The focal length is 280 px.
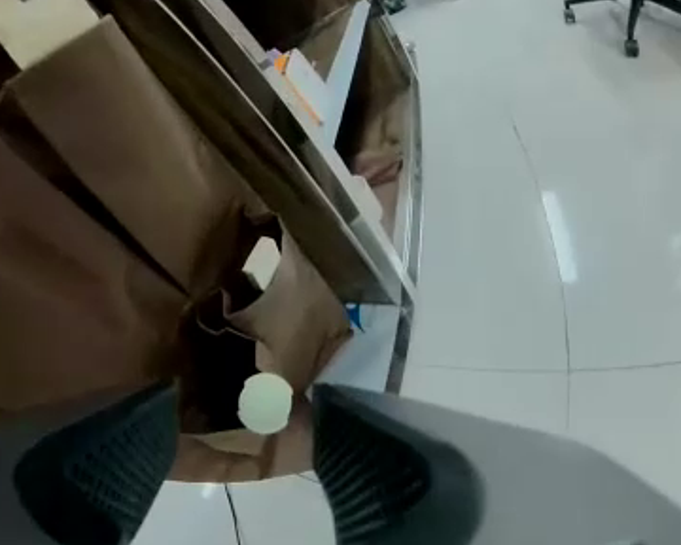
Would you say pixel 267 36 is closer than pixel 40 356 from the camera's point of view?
No

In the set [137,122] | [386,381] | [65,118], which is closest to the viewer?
[65,118]

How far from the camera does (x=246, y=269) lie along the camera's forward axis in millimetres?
188

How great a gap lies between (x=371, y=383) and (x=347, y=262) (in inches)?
7.48

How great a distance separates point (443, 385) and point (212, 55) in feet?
1.956

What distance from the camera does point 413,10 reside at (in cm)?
156.2

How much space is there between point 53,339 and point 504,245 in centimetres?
73.4

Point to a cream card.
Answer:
(27,6)

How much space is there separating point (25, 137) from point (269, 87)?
171 mm

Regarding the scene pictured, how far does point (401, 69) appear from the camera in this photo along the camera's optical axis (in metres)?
0.756

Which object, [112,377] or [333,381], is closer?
[112,377]

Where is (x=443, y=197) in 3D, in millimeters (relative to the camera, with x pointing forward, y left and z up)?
(749, -274, 188)

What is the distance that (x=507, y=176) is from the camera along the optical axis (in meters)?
0.703

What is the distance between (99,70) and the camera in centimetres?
7.2

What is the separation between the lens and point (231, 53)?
159 millimetres

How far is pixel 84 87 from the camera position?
0.071 m

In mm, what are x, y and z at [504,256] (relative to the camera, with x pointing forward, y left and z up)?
(614, -354, 29)

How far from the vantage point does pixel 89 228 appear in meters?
0.105
